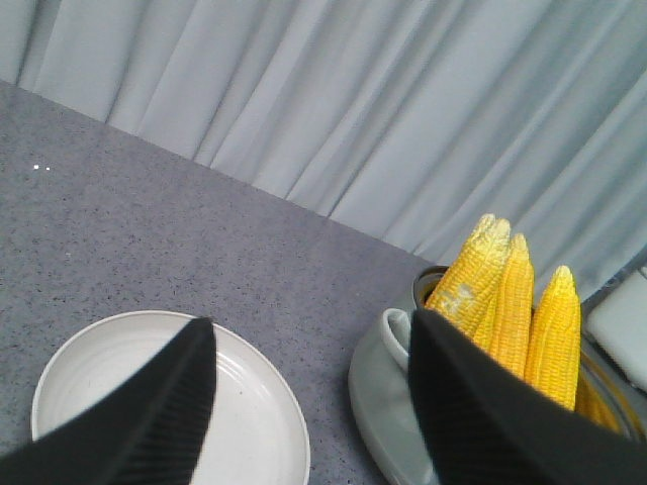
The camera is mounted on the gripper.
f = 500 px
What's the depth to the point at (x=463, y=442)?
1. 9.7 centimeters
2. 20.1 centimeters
1
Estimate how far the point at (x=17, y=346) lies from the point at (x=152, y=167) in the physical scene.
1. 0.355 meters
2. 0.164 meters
1
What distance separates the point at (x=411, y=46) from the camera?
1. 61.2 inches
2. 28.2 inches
2
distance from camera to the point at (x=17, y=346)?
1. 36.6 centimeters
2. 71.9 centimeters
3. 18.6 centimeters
1
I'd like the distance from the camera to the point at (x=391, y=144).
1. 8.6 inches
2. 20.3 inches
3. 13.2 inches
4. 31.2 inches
4
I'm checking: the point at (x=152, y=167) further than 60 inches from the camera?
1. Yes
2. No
2
